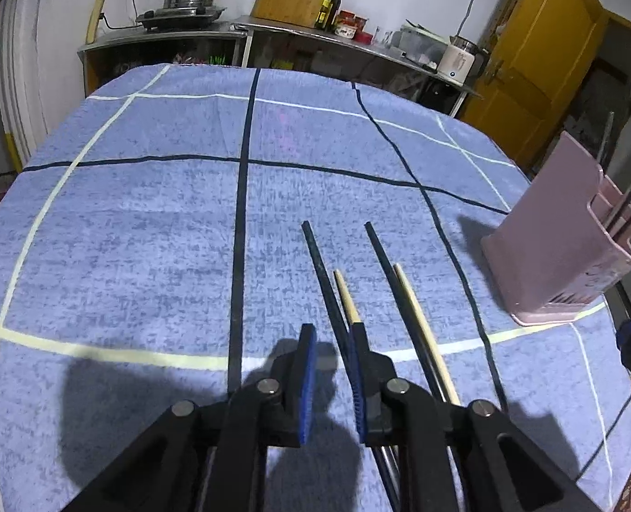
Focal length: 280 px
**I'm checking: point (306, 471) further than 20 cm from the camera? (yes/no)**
no

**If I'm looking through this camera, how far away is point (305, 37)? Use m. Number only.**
1.054

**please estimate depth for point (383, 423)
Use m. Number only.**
0.064

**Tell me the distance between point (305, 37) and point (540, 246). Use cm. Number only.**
139.9

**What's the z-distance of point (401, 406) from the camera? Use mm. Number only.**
67

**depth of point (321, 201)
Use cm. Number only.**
20.8

